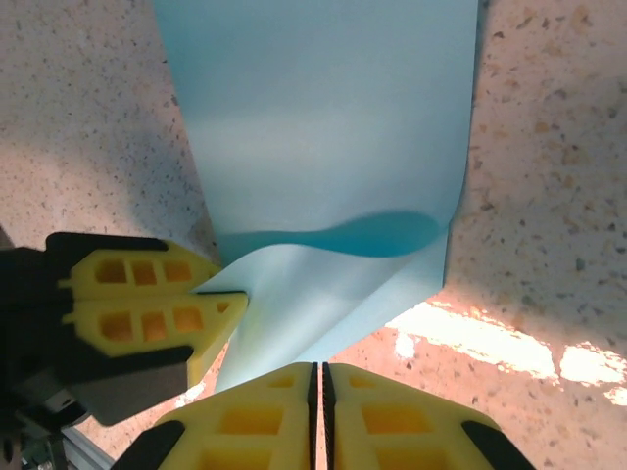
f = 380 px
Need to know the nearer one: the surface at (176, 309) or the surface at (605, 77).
The surface at (605, 77)

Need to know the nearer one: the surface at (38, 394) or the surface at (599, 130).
The surface at (599, 130)

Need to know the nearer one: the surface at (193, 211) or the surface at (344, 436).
The surface at (344, 436)

